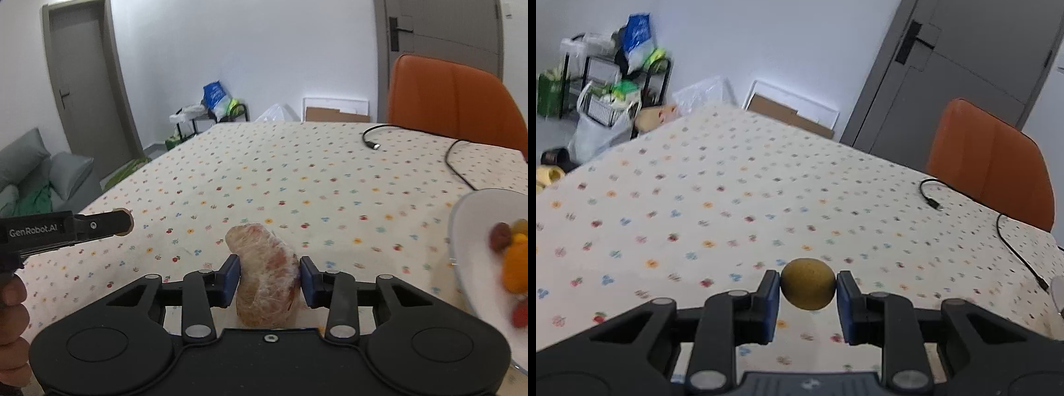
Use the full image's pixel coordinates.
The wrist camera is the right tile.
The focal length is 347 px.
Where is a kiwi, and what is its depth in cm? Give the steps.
Pixel: (807, 284)
Endpoints: (808, 258), (808, 310)
Apparent span = 310 - 258 = 52 px
Real span ≈ 2.2 cm
Distance from the camera = focal length * real span / apparent span = 347 * 2.2 / 52 = 14.7 cm
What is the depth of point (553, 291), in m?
0.147
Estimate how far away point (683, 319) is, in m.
0.091
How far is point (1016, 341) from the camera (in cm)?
7.1
